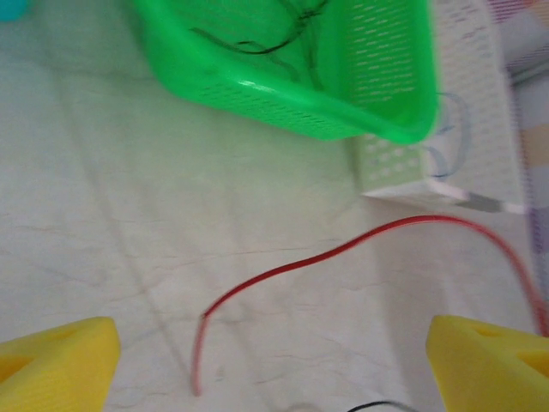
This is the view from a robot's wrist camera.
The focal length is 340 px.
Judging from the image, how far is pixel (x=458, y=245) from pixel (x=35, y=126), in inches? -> Best guess: 18.9 inches.
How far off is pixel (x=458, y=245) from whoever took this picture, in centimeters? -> About 45.2 centimeters from the camera.
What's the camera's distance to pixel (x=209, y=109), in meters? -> Pixel (x=209, y=109) sits about 0.276 meters away.
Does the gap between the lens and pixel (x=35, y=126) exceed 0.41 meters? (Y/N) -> N.
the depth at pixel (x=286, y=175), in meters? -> Roughly 0.308 meters from the viewpoint.
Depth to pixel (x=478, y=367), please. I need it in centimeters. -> 7.3 centimeters, roughly.
